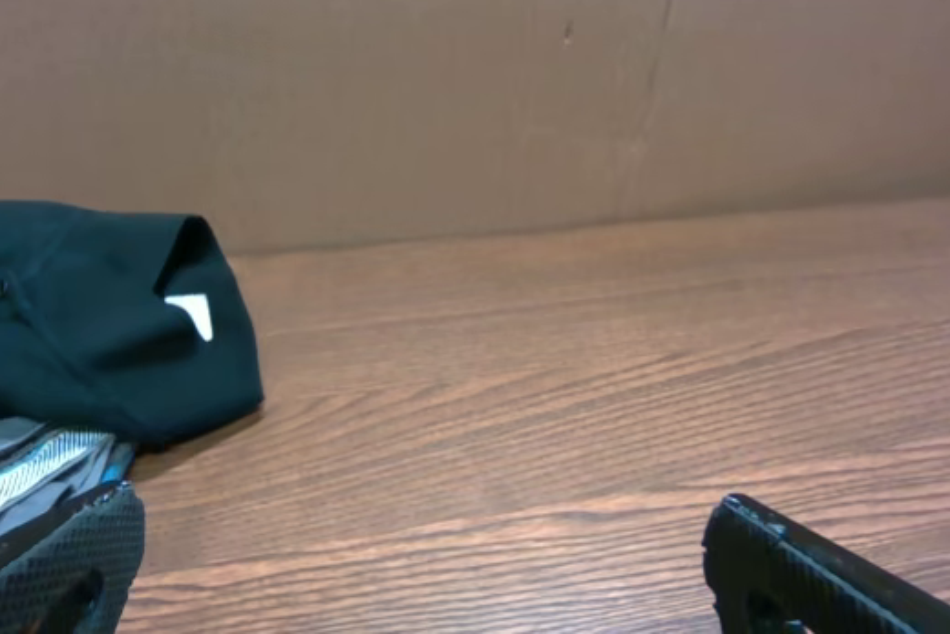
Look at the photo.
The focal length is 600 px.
1. Would a move to the left bring the gripper in line with the black garment at (11, 320)? Write 1 for yes and 0 for no.
1
2. How much more forward travel do the fingers need to be level with the black garment at (11, 320) in centimetres? Number only.
19.0
